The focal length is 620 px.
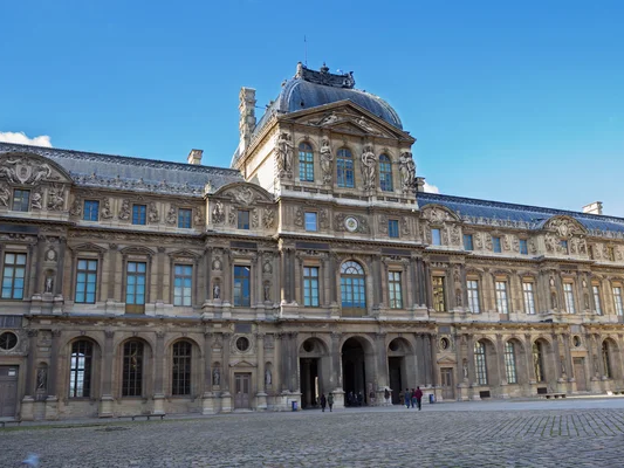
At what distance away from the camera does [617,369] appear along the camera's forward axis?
5748cm

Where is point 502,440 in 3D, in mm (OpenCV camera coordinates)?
(4943, 5352, 16067)

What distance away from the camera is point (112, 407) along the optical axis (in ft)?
124

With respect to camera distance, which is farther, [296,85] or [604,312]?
[604,312]

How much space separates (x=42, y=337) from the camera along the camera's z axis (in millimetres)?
37100

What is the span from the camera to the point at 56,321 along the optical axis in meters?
37.5

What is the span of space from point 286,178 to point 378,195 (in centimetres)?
747

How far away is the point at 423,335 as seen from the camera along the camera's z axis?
4609 cm

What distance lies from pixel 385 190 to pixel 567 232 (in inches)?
787

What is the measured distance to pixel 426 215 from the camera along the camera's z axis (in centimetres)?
5065

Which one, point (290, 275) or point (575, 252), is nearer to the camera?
point (290, 275)

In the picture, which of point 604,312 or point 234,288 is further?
point 604,312

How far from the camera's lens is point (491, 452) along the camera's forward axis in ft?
45.0

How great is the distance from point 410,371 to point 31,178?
28835mm

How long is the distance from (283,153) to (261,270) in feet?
28.1

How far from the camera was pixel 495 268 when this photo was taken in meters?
53.6

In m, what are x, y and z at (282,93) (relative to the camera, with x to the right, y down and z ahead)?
(-2.28, -11.01, 48.82)

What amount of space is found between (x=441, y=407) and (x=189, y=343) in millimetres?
16659

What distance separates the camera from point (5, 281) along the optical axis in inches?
1475

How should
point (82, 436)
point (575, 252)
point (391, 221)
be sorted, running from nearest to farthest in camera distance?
point (82, 436) < point (391, 221) < point (575, 252)

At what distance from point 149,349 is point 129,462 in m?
26.2

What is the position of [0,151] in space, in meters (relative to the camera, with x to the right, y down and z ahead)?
(-20.67, -5.48, 42.04)

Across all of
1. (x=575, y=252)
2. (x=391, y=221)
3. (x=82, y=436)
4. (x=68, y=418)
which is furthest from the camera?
(x=575, y=252)
